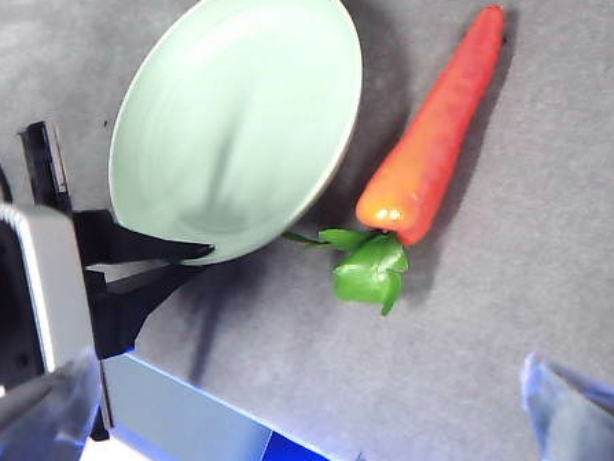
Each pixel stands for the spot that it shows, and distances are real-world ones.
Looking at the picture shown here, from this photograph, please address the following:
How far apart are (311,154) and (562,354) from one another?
0.614ft

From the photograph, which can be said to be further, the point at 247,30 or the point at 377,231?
the point at 247,30

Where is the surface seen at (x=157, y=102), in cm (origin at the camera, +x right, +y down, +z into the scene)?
(-11.2, -9.6, 47.0)

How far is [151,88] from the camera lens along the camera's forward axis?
468mm

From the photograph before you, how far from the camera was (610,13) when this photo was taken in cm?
33.1

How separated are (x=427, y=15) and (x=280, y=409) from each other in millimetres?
254

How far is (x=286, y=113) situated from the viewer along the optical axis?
0.41 meters

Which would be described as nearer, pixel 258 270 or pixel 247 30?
pixel 258 270

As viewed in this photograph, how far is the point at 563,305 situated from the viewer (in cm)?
30.6

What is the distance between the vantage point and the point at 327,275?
370 mm

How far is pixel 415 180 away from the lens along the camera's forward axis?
1.056 feet

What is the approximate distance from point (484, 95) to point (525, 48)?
3.3 cm

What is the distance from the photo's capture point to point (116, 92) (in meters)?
0.49

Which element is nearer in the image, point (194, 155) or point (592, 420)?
point (592, 420)

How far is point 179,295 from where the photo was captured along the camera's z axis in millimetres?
417

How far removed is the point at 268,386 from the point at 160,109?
0.744ft

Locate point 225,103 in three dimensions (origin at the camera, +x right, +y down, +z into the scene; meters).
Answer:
(-0.057, -0.089, 0.438)
